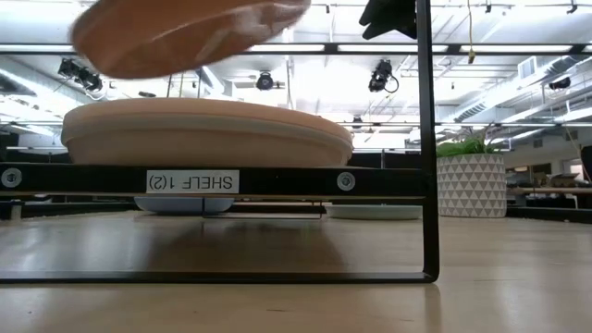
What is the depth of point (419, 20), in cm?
46.2
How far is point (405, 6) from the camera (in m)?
0.44
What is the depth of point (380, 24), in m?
0.44
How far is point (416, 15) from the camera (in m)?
0.47
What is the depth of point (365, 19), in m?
0.41
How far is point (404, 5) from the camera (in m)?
0.45
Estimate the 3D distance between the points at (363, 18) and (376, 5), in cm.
2.2
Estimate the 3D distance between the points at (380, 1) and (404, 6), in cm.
6.5
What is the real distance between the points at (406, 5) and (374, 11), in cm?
7.4
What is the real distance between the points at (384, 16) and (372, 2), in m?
0.05
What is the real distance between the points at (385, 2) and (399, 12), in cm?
5.3
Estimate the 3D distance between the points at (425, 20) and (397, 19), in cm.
6.0
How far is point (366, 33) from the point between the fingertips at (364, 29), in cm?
1.4
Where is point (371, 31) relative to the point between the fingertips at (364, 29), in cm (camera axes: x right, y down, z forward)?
1.2, -0.1, 1.1
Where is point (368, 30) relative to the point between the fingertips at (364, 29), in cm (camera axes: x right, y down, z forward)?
0.9, -0.5, 1.4
